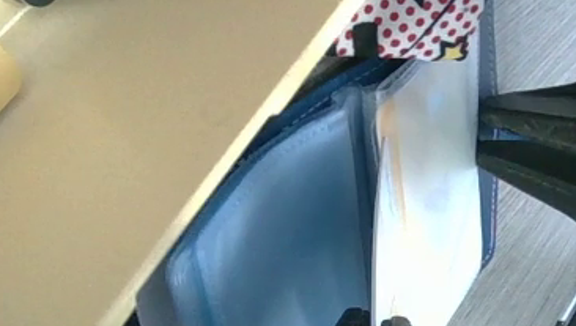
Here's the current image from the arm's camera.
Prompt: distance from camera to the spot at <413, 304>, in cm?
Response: 18.7 centimeters

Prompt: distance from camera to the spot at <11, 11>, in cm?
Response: 9.3 centimeters

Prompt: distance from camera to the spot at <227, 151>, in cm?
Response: 7.2 centimeters

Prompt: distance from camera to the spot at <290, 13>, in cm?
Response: 8.3 centimeters

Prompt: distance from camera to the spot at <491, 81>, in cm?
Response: 21.4 centimeters

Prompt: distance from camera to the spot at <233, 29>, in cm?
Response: 8.4 centimeters

